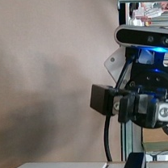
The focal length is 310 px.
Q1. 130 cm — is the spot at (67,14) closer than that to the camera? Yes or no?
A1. yes

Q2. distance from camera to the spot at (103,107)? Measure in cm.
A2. 38.9 cm.

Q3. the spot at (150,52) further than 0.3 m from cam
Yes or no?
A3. yes

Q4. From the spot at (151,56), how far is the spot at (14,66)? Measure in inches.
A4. They're about 6.8 in apart.

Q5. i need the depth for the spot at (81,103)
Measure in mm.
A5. 733 mm, roughly.

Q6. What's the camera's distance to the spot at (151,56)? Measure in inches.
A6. Around 16.0 in.

